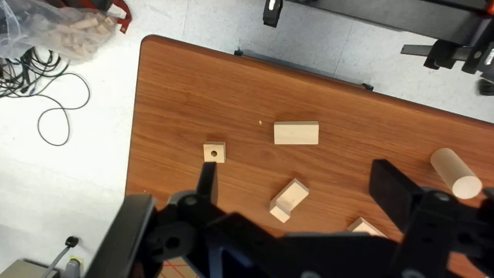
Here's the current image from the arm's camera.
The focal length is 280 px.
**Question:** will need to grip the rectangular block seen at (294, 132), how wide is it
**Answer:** 0.031 m

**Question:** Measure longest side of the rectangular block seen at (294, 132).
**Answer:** 0.058 m

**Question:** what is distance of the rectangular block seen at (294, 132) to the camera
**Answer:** 0.377 m

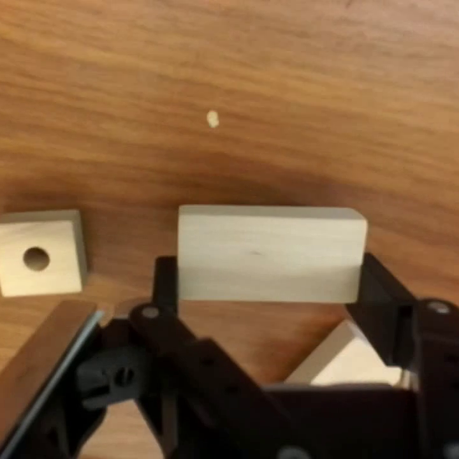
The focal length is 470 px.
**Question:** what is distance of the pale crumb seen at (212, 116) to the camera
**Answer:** 0.166 m

